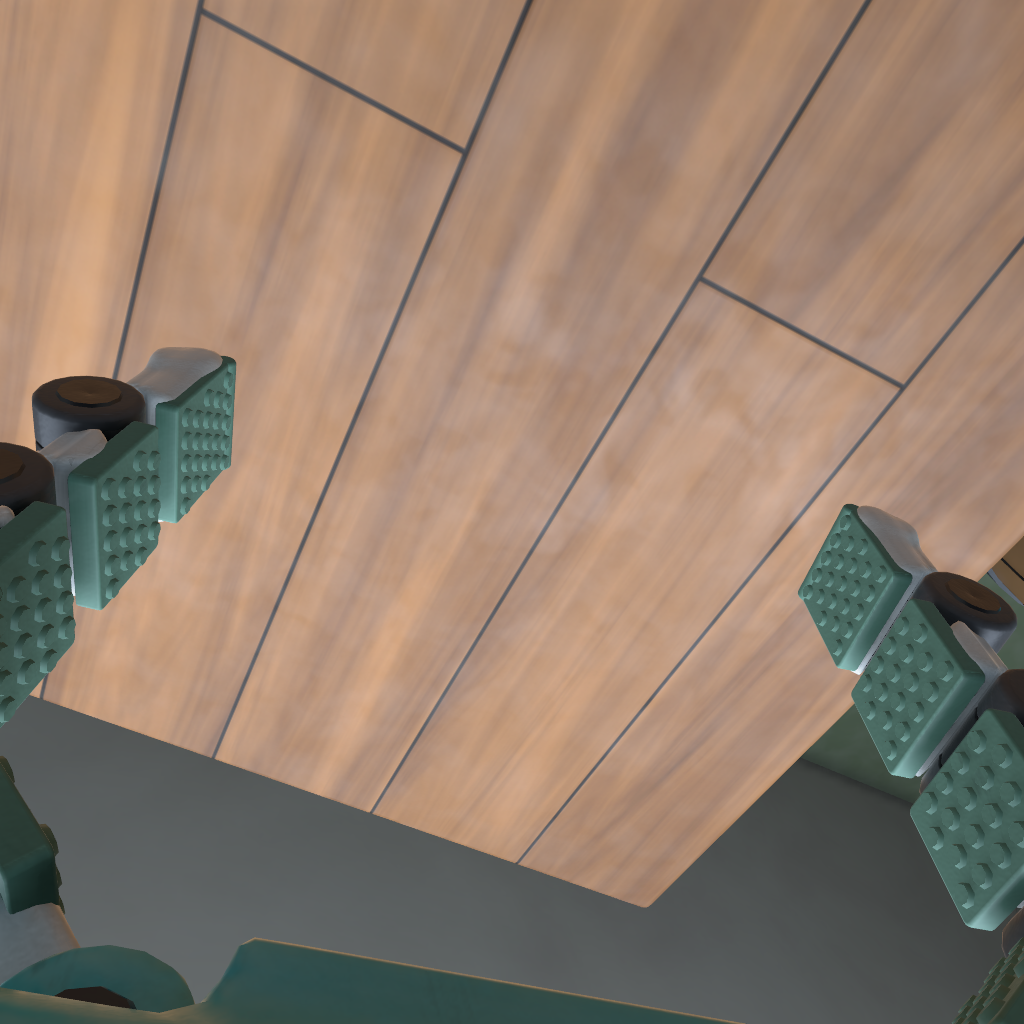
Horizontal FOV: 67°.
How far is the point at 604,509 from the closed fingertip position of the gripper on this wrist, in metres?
0.28

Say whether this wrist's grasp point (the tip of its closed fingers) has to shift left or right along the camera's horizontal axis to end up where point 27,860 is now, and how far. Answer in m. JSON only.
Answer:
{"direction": "left", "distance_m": 0.040}

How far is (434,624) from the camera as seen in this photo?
47.4 cm

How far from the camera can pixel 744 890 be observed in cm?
124.1

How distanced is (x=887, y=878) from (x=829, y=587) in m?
1.57

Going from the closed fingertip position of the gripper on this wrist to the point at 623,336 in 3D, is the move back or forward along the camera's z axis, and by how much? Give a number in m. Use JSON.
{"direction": "forward", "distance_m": 0.227}

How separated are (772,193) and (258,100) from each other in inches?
8.94

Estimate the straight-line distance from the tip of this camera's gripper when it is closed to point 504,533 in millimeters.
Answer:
289

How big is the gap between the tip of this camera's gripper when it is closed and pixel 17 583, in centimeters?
8.9

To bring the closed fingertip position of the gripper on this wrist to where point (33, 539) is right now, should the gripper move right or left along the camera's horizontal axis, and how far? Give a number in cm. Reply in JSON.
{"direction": "left", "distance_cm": 5.9}

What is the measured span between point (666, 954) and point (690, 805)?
2.222 ft

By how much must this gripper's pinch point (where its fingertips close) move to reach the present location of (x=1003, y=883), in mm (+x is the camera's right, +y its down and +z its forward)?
(55, 51, -56)

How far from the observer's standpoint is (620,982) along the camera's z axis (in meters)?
1.01

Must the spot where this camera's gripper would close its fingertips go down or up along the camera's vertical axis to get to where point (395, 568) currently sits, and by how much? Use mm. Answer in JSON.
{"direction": "down", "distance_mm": 39}

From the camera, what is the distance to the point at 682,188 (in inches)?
13.44

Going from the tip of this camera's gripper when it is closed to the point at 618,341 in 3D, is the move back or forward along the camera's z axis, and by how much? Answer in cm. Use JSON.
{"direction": "forward", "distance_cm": 22.9}

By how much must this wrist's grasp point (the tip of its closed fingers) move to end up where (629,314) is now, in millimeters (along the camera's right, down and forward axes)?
(52, -89, 222)

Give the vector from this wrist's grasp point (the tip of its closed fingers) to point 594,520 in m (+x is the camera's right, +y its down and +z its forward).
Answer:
(0.041, 0.011, 0.282)

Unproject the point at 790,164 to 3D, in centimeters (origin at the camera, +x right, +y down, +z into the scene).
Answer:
(12.1, -15.1, 33.5)

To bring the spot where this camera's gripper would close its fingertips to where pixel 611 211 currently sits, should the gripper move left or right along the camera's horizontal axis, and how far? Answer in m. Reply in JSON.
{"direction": "right", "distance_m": 0.040}
